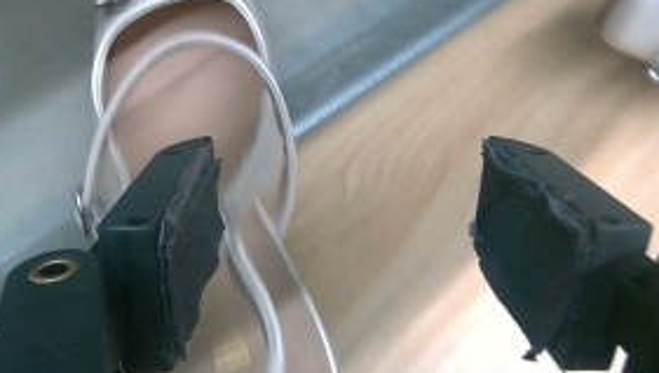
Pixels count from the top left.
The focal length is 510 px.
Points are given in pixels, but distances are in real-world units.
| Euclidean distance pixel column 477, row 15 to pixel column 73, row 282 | 247 millimetres |
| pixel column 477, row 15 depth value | 264 millimetres |
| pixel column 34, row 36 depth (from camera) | 237 millimetres |
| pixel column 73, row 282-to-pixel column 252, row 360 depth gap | 124 millimetres |
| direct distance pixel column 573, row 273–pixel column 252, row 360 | 142 millimetres |
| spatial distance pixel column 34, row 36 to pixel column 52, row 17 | 13 millimetres |
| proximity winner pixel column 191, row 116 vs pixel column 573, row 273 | pixel column 573, row 273 |
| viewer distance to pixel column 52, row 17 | 242 millimetres |
